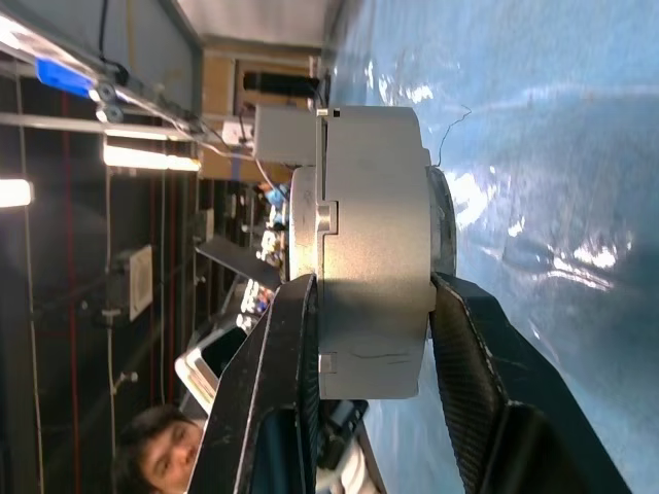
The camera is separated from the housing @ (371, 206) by 9.2 cm.
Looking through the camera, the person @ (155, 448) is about 88.9 cm away.
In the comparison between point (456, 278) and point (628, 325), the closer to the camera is point (456, 278).
